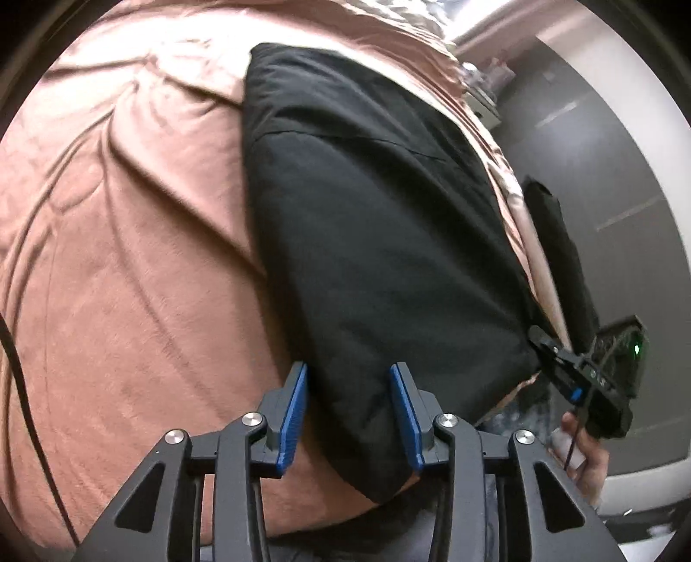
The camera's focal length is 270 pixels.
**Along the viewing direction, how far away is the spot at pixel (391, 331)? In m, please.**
Depth: 0.129 meters.

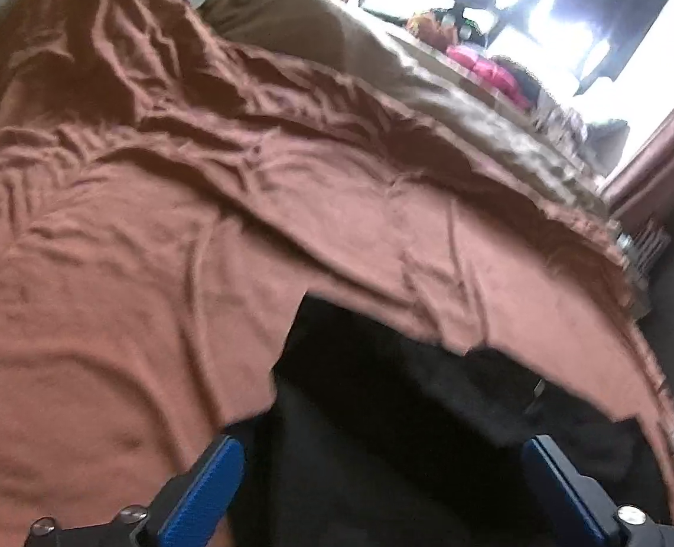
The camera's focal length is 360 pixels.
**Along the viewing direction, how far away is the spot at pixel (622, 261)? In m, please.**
Depth: 0.823 meters.

